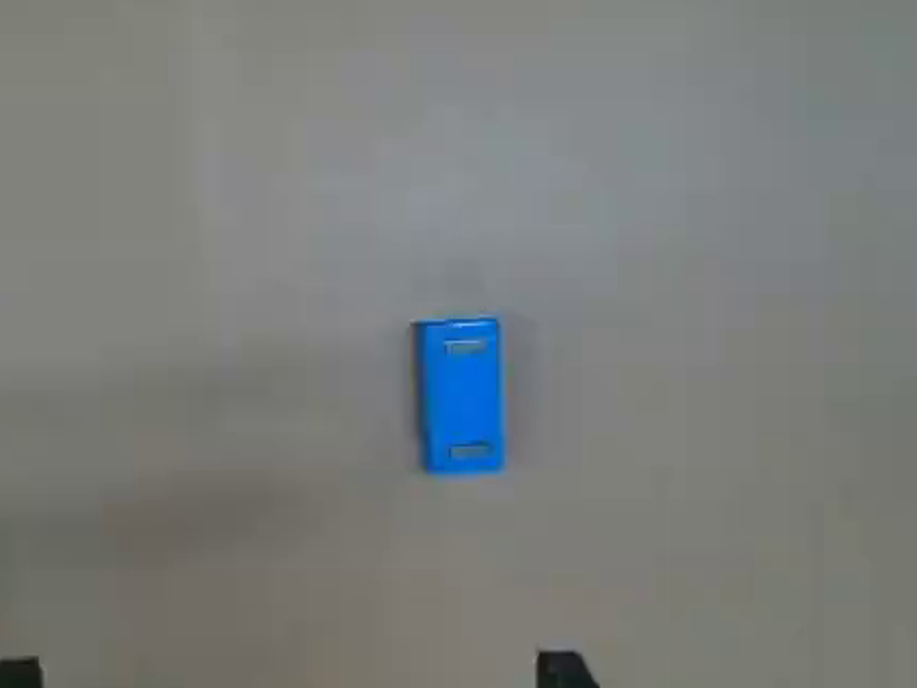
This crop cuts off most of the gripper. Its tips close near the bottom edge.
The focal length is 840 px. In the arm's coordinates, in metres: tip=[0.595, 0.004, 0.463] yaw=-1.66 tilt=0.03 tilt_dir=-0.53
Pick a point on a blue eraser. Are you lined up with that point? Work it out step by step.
Blue eraser: at (458, 350)
Spot straight below the gripper: (327, 385)
Gap right in the picture ~ 0.091 m
Gap up in the picture ~ 0.026 m
Picture right, in the arm's axes = (cos(yaw), sin(yaw)) = (cos(-1.66), sin(-1.66)) = (-0.089, -0.996)
Picture up, in the arm's axes = (-sin(yaw), cos(yaw)) = (0.996, -0.089)
Move = gap right * picture right + gap up * picture up = 0.091 * (-0.089, -0.996) + 0.026 * (0.996, -0.089) = (0.018, -0.093) m
Goal = tip + move = (0.595, 0.004) + (0.018, -0.093) = (0.613, -0.089) m
Length of the move = sqrt(0.018**2 + (-0.093)**2) = 0.095 m
Lined up (within 0.02 m)? 0.095 >= 0.02, so no
